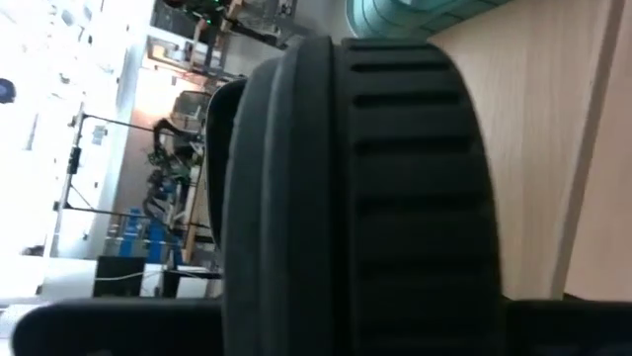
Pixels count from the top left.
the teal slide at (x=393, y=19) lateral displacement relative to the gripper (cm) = 5.1 right
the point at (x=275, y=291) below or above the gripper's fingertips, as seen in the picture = below
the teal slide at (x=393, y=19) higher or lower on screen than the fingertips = higher
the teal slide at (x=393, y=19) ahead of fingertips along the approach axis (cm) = 19.6
